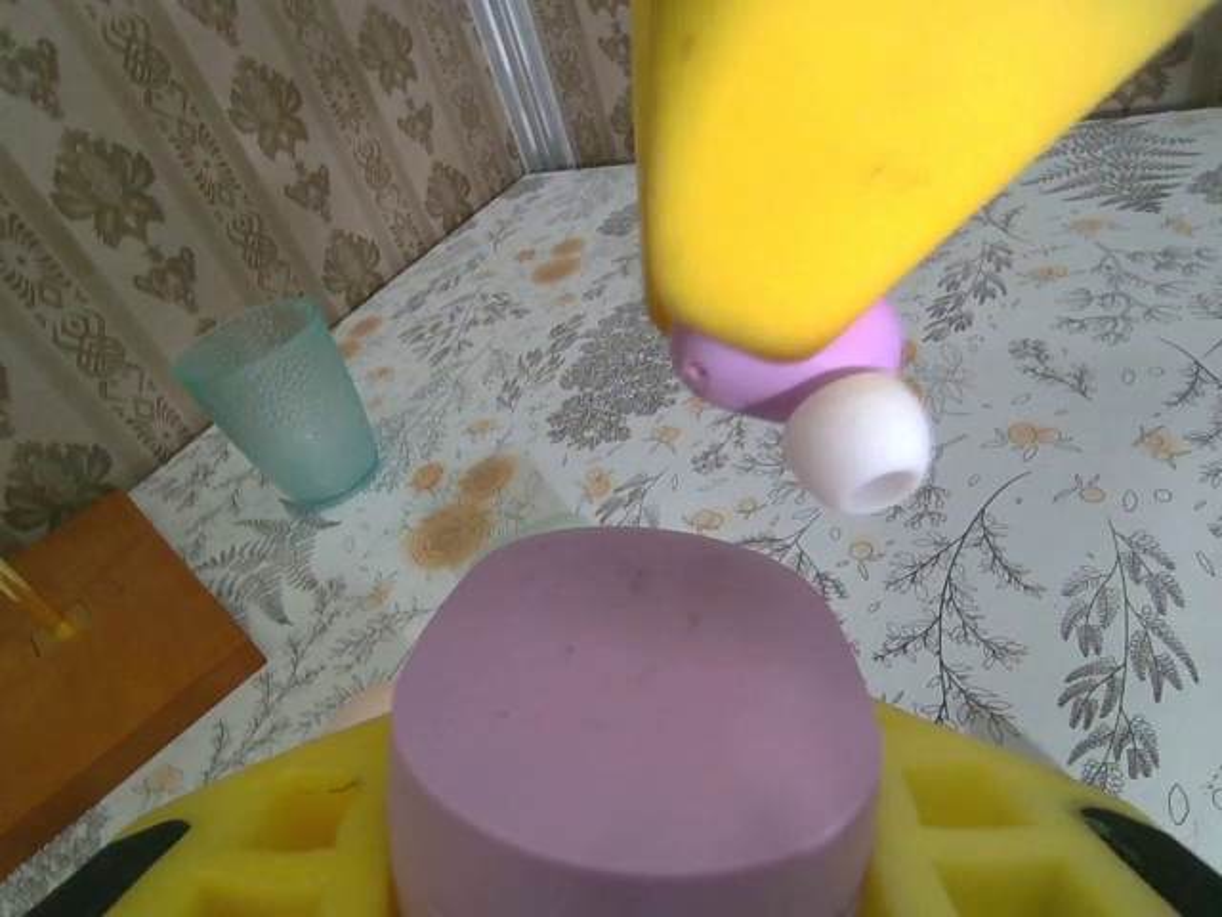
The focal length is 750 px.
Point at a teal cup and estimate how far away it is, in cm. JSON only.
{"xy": [289, 402], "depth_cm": 36.8}
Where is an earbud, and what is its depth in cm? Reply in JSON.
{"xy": [793, 365], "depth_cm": 6.3}
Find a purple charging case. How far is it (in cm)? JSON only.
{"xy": [631, 709], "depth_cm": 5.5}
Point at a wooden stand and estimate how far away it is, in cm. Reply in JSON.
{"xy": [96, 633], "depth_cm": 35.6}
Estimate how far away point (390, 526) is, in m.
0.39
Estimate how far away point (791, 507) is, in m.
0.32
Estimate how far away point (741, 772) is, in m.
0.05
